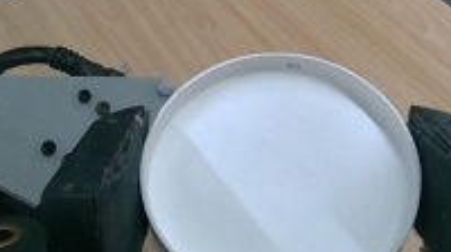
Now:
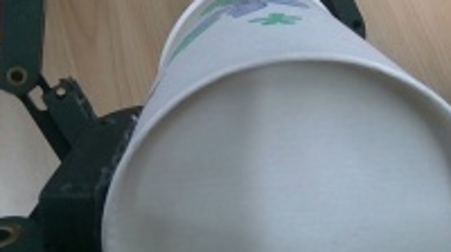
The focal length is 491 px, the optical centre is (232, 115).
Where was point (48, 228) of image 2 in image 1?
on the gripper
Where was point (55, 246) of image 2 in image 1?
on the gripper
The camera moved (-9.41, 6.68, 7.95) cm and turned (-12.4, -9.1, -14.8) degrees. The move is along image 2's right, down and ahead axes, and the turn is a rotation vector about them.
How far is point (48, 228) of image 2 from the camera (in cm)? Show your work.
Match in image 1: it moves with the camera, so can't triangulate
Depth by eye ≈ 7.2 cm
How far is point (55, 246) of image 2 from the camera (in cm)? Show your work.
Match in image 1: it moves with the camera, so can't triangulate
Depth by eye ≈ 7.2 cm
